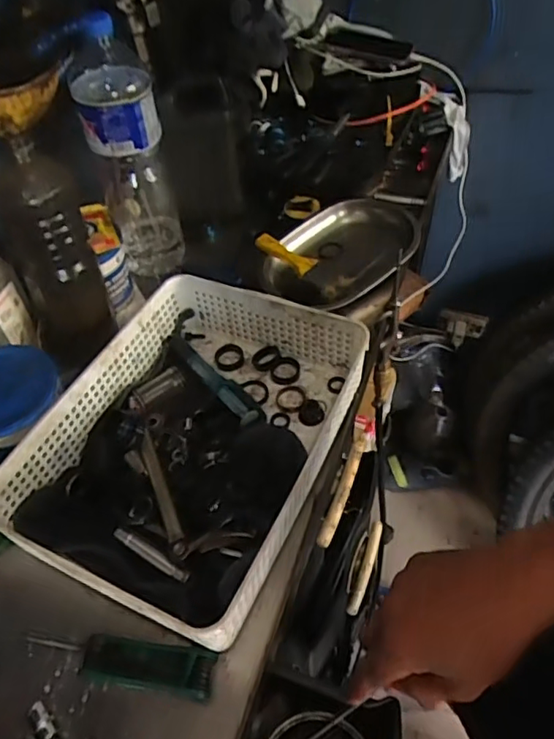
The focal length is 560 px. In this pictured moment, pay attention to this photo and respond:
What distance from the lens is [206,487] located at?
0.546 meters

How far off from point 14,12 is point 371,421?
821 mm

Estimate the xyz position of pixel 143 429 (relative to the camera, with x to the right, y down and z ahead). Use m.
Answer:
(-0.135, 0.061, 0.566)

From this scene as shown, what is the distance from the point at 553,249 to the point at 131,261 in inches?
35.48

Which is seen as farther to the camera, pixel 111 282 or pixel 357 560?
pixel 357 560

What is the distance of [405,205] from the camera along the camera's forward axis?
828mm

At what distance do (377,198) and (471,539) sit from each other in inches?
32.90

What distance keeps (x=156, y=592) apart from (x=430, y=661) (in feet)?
0.744

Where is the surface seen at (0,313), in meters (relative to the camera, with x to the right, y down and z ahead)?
(-0.286, -0.058, 0.580)

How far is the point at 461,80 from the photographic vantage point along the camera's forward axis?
1011 millimetres

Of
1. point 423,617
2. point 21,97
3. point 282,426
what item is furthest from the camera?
point 282,426

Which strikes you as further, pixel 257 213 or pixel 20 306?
pixel 257 213

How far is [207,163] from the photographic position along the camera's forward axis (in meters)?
0.770

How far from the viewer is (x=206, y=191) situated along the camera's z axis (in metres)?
0.794

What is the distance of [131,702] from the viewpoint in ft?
1.451

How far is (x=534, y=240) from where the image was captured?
3.862 ft

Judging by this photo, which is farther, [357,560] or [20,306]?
[357,560]

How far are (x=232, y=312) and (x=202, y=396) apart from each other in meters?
0.107

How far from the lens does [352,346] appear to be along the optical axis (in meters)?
0.593

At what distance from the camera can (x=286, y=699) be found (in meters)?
0.546

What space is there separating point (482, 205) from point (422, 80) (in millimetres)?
294

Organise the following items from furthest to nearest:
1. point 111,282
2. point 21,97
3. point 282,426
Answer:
point 111,282 > point 282,426 > point 21,97

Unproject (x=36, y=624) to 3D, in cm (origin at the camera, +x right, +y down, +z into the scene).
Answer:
(-21.7, 23.0, 50.5)
